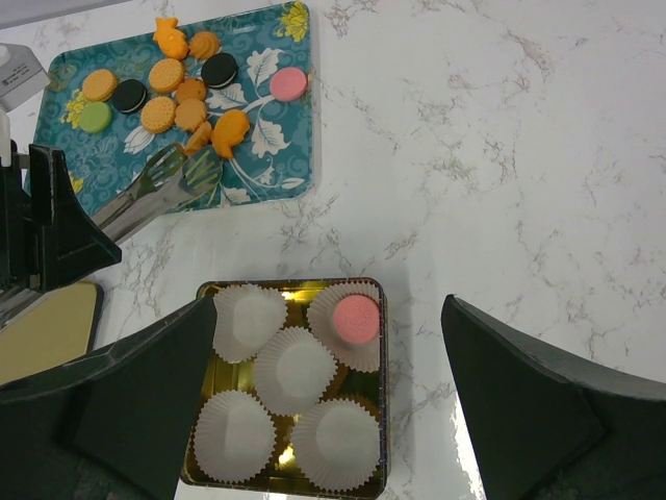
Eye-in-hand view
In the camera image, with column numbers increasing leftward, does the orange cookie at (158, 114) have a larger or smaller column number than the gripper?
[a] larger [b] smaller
[a] larger

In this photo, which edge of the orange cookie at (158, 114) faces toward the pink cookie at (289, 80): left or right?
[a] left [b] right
[b] right

